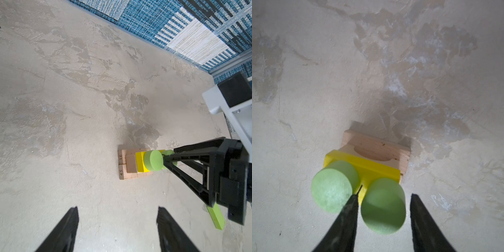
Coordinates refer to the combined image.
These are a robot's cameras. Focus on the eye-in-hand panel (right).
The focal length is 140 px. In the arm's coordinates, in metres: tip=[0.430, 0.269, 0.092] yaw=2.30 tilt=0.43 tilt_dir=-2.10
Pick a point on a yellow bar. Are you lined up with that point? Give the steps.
Yellow bar: at (370, 167)
Going straight down, the gripper lands at: (382, 205)
Gap right in the picture: about -0.012 m
Gap up in the picture: about 0.018 m
Picture right, in the arm's axes = (cos(yaw), sin(yaw)) = (cos(2.30), sin(2.30)) = (-0.666, 0.746)
Picture up, in the arm's axes = (-sin(yaw), cos(yaw)) = (-0.746, -0.666)
Move = gap right * picture right + gap up * picture up = -0.012 * (-0.666, 0.746) + 0.018 * (-0.746, -0.666) = (-0.005, -0.021) m
New position = tip + move = (0.430, 0.269) + (-0.005, -0.021) = (0.425, 0.248) m
Distance to move = sqrt((-0.005)^2 + (-0.021)^2) = 0.022 m
Lined up (within 0.02 m)? 0.022 >= 0.02, so no
